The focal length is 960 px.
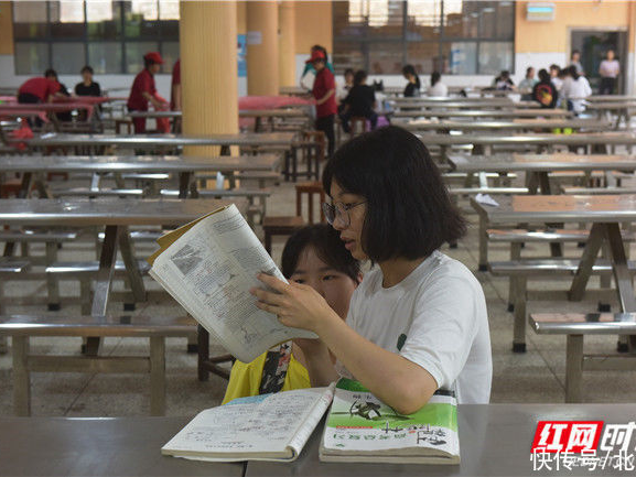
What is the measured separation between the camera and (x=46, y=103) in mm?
12862

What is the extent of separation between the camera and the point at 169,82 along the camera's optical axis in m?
22.1

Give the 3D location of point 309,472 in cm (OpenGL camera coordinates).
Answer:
(-1, -29, -121)

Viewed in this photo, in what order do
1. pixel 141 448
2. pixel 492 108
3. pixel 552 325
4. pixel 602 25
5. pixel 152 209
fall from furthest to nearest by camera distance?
pixel 602 25 → pixel 492 108 → pixel 152 209 → pixel 552 325 → pixel 141 448

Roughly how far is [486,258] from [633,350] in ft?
7.67

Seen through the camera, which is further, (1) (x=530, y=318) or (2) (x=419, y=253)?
(1) (x=530, y=318)

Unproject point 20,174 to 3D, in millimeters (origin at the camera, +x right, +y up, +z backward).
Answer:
(-2761, 593, -8973)

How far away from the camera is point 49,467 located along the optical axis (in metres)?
1.24

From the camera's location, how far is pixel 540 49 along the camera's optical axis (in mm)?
21846

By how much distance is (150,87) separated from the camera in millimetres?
11039

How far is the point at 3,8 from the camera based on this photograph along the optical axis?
21548mm

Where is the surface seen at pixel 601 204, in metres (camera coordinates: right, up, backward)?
(1.07, 0.13, -3.61)

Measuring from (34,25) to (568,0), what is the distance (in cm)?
1201

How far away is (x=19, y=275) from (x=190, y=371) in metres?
0.89

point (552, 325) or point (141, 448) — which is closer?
point (141, 448)

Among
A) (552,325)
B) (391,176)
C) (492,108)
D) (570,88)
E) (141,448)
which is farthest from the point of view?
(570,88)

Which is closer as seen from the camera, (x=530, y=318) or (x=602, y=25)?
(x=530, y=318)

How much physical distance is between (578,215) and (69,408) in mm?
1945

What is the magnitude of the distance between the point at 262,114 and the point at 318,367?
24.9ft

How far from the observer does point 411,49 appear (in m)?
22.3

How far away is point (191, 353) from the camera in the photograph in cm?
411

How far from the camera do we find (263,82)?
16.7 meters

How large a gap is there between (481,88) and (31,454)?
17874 millimetres
